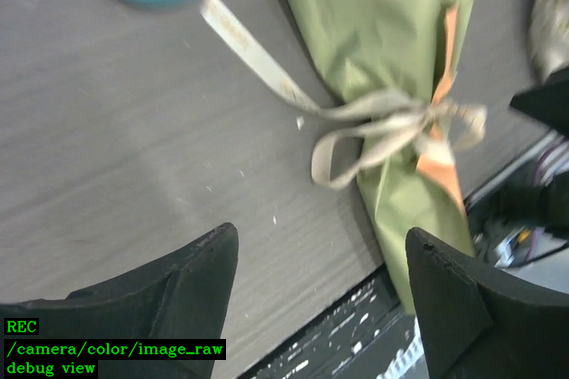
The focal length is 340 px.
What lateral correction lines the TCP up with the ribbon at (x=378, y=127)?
right 0.055 metres
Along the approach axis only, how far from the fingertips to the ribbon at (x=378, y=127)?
roughly 0.185 metres
